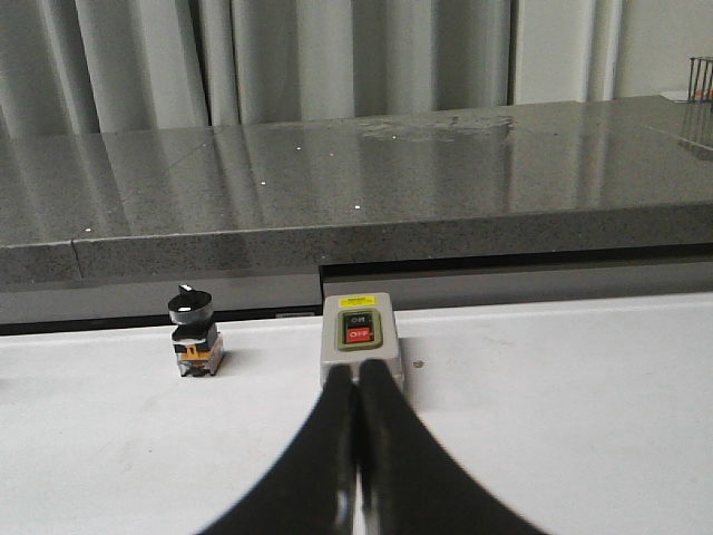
> Figure out whether the spot at (352, 386) or the black-knobbed switch at (195, 336) is nearer the camera.
the spot at (352, 386)
> Of the grey box at (357, 332) and the spot at (238, 95), which lies nearer to the camera?
the grey box at (357, 332)
> Find which of the spot at (135, 232) and the spot at (498, 444) lies farther from the camera.
the spot at (135, 232)
> Guess how far the spot at (332, 85) is from the lens. A rough figure will do.
about 1041 mm
> Would you say the spot at (631, 270) or the spot at (422, 74) is farther from the camera?
the spot at (422, 74)
